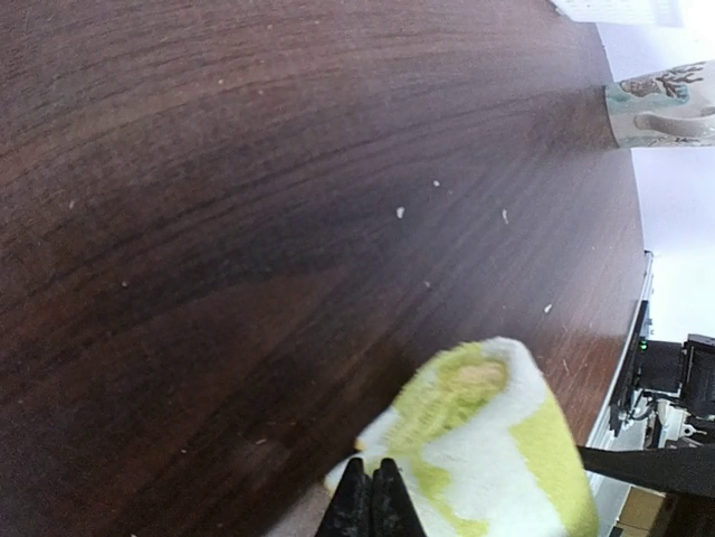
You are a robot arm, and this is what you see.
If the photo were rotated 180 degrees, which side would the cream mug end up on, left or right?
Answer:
left
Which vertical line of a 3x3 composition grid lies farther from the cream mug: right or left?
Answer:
left
